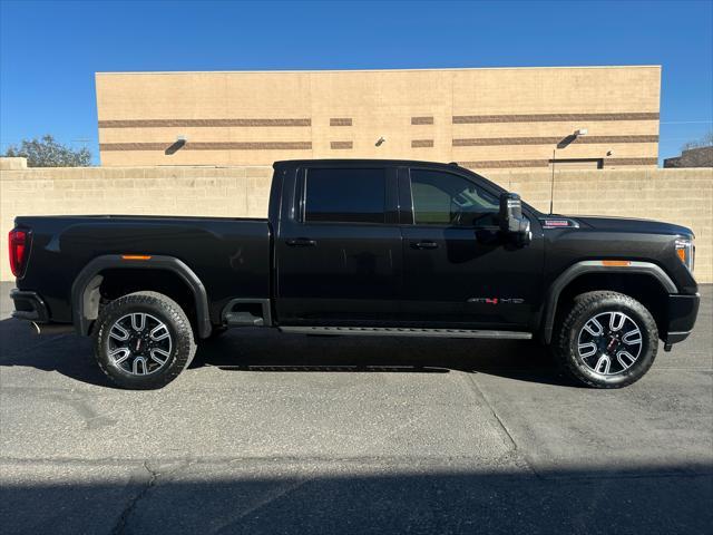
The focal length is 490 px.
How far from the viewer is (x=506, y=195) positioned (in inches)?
166

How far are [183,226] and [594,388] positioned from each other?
4.06 meters

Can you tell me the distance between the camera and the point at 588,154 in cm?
2972

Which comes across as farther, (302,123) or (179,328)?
(302,123)

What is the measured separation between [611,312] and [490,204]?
146 centimetres

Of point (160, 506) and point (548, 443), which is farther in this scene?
point (548, 443)

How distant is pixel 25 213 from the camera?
11070 millimetres

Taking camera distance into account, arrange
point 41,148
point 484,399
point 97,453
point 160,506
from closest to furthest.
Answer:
point 160,506 → point 97,453 → point 484,399 → point 41,148

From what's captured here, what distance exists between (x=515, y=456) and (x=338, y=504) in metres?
1.30

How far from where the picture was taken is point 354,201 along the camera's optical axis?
4617mm

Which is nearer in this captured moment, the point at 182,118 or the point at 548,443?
the point at 548,443

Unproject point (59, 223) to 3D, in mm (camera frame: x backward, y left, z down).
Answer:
(-4543, 2735, -405)

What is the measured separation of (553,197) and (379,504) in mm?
9327

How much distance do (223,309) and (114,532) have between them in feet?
7.55

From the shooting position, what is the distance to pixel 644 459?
330 centimetres

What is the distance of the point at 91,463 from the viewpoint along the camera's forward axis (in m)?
3.21

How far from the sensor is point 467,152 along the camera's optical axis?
3039 cm

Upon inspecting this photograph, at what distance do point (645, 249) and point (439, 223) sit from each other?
185 centimetres

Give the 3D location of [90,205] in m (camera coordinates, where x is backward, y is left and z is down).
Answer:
(-10.98, 5.91, -1.38)

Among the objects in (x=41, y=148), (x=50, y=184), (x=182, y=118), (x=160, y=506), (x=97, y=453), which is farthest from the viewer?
(x=41, y=148)

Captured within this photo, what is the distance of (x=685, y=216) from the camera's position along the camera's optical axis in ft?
34.6

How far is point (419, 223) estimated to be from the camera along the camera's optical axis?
4504mm

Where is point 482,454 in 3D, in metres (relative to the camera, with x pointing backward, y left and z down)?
(-3.35, -0.86, 1.27)
